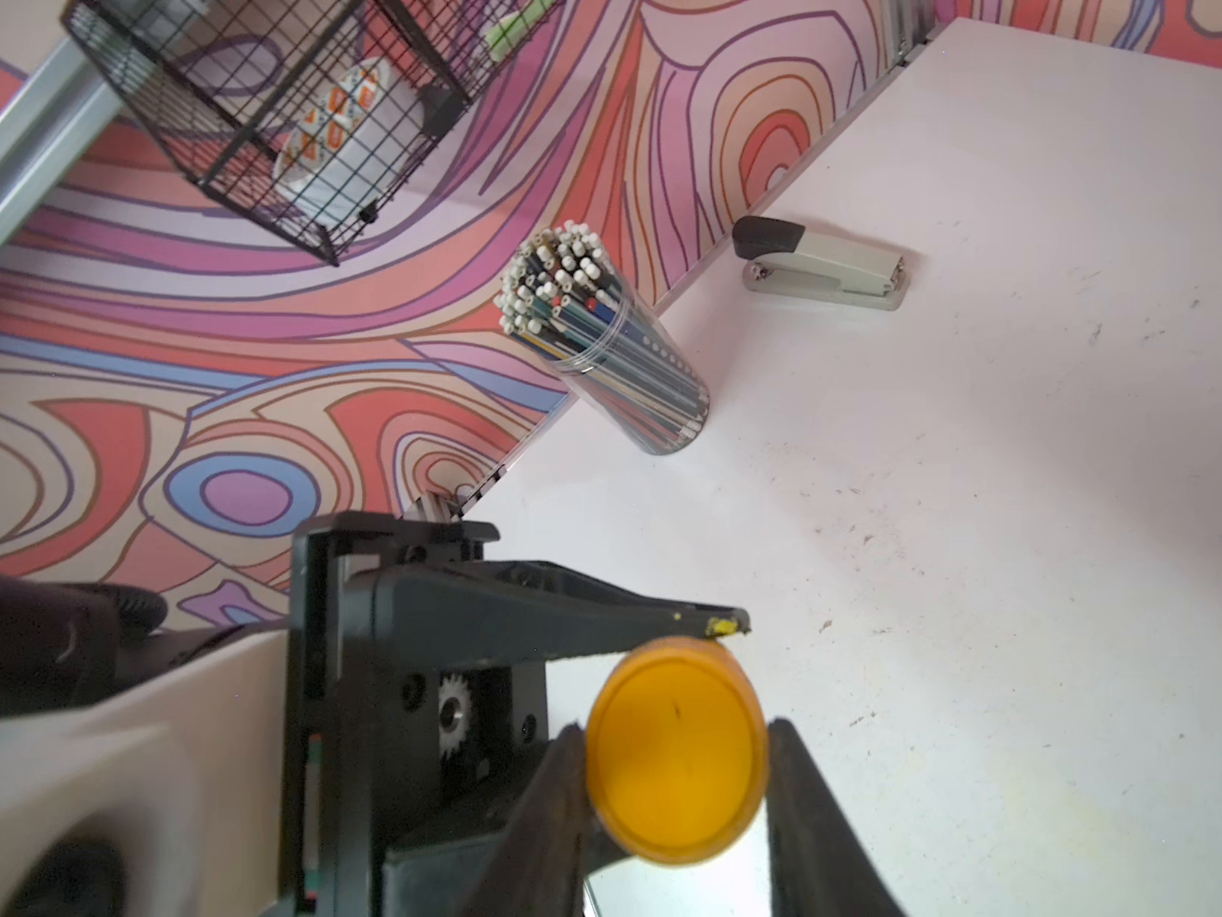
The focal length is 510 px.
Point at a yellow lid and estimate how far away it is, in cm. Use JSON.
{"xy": [677, 730], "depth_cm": 8.9}
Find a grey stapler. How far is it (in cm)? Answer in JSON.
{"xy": [815, 265], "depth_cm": 42.8}
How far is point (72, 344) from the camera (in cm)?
38.3
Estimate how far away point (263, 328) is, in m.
0.44
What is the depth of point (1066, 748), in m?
0.27
